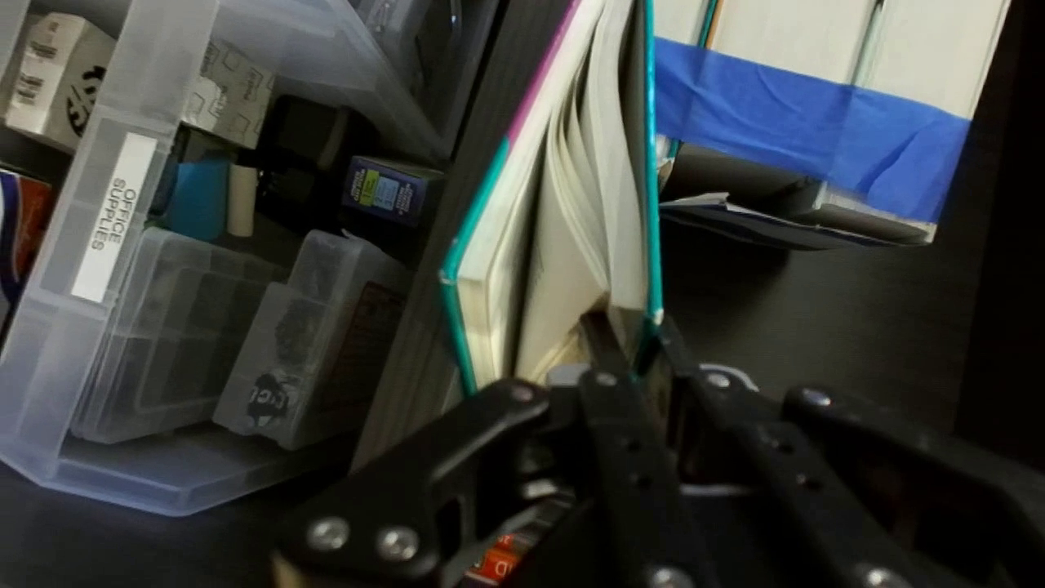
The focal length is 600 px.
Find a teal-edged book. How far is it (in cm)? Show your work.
Location: (553, 258)
Endpoints: (475, 198), (657, 192)
Span in the image = √((657 - 475)² + (198 - 192)²) = 182 px
True span ≈ 5.3 cm
Distance = focal length · true span / span in the image = 600 · 5.3 / 182 = 17.5 cm
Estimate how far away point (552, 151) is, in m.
0.175
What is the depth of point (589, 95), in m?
0.184
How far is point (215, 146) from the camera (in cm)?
39.2
